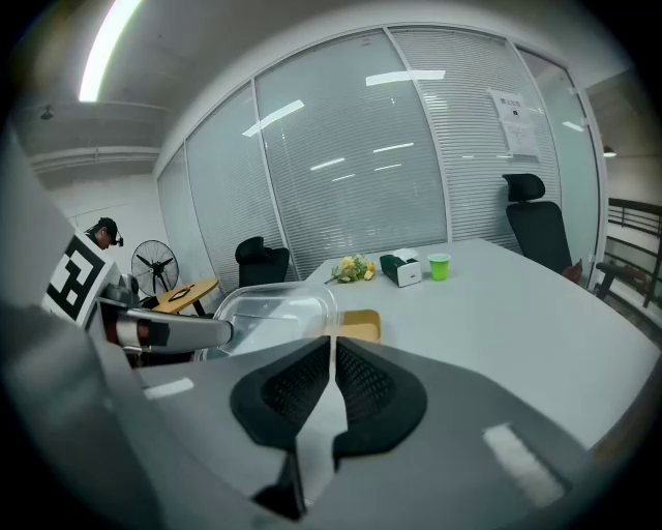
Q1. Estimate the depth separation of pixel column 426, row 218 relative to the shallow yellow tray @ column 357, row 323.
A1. 45.3 cm

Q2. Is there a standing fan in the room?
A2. Yes, at the left.

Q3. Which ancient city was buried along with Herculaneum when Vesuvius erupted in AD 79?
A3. Pompeii

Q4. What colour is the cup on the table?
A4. The cup is bright green.

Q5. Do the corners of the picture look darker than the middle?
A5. Yes, the corners are nearly black.

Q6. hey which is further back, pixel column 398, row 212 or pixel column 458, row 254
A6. Pixel column 398, row 212

